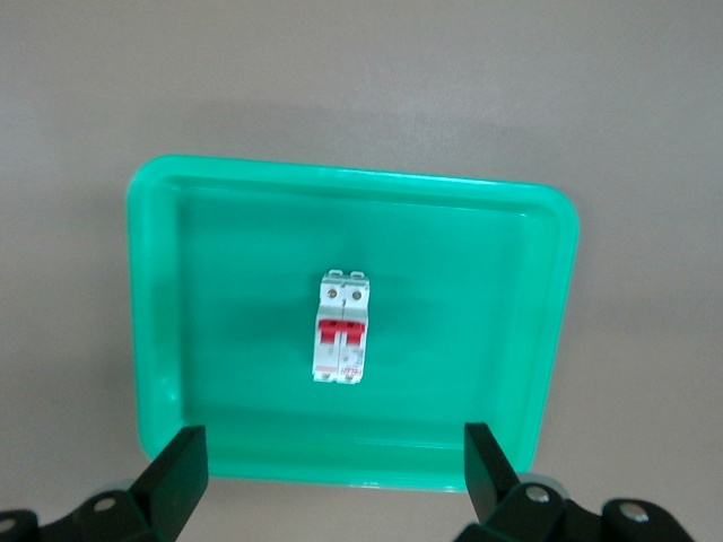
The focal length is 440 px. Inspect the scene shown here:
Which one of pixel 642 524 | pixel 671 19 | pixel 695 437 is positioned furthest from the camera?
pixel 695 437

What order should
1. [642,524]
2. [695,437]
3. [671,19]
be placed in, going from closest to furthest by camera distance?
[642,524]
[671,19]
[695,437]

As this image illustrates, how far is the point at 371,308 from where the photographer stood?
0.36 metres

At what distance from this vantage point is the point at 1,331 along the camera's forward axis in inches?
14.32

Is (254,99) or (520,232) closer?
(254,99)

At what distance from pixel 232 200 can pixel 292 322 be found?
10.9cm

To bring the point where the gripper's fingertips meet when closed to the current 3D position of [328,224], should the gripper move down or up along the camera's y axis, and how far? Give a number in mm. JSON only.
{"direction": "up", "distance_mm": 98}

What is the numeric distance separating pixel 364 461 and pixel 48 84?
386 millimetres

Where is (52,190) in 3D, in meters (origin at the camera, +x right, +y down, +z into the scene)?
(-0.241, -0.064, 0.336)

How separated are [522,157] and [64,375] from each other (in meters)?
0.42

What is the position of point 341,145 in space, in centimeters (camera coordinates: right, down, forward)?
(-1.7, -9.7, 33.0)

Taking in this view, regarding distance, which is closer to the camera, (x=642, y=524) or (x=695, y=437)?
(x=642, y=524)

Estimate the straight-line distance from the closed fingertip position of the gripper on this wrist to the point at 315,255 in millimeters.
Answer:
203

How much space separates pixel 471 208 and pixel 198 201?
0.21 metres

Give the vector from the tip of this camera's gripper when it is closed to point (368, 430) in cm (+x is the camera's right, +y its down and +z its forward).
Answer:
(1.5, 8.2, 22.6)

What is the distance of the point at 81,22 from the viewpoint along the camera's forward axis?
307 mm

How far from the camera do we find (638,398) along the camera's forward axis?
15.17 inches

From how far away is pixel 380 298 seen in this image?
0.36 metres

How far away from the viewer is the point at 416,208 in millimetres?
342

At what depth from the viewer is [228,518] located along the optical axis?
412 mm

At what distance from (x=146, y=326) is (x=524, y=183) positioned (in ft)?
1.02

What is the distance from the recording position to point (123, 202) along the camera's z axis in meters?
0.34

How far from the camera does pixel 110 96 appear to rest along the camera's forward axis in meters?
0.32

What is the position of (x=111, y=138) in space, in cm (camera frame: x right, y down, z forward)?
(-19.1, -10.1, 32.7)

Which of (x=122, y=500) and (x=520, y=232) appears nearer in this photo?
(x=122, y=500)

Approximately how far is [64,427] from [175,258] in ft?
0.64

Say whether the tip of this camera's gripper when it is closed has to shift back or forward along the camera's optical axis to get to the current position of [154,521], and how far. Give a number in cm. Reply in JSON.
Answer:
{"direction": "back", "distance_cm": 5.2}
